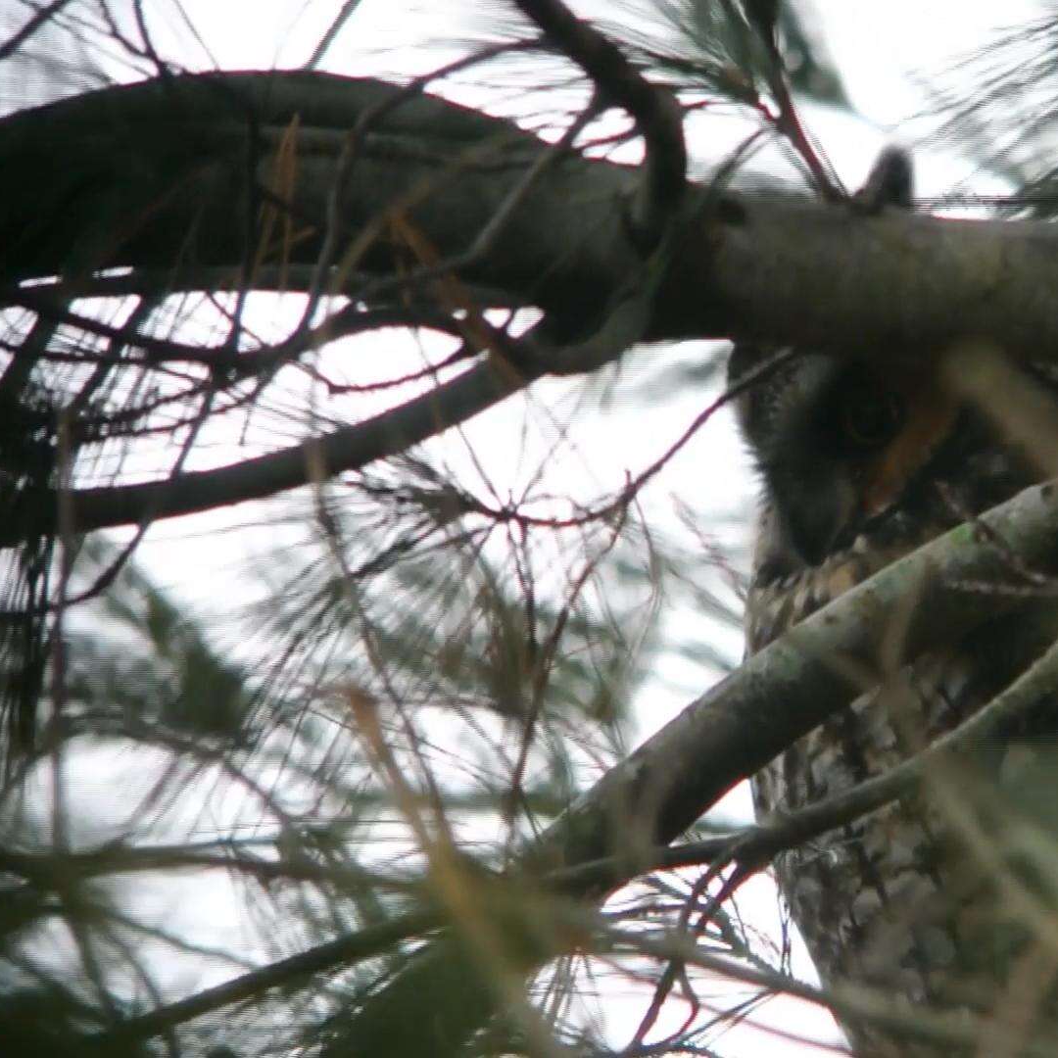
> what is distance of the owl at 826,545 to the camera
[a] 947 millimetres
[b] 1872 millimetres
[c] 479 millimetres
[a]
